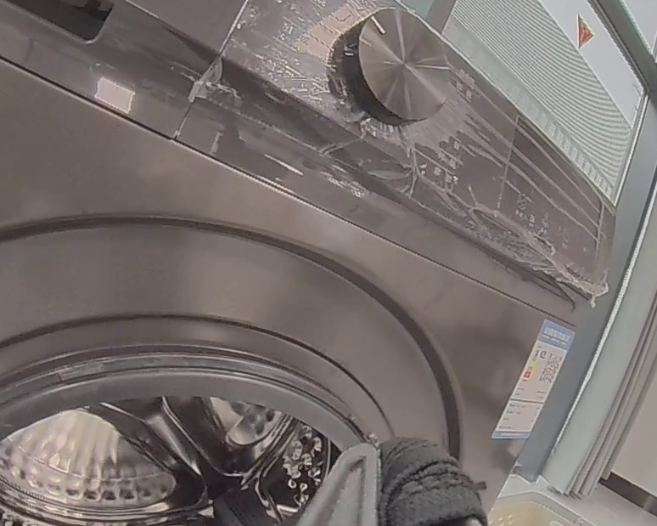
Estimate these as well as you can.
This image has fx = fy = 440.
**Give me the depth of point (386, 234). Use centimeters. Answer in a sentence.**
Point (386, 234) lies at roughly 23.7 cm from the camera.

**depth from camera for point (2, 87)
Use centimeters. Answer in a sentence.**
In camera coordinates, point (2, 87) has a depth of 14.2 cm.

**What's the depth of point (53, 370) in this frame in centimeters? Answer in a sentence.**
The camera is separated from point (53, 370) by 18.5 cm.

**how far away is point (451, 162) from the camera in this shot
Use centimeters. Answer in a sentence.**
The depth of point (451, 162) is 23.9 cm.

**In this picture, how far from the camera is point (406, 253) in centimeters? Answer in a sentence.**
The distance from the camera to point (406, 253) is 24.7 cm.

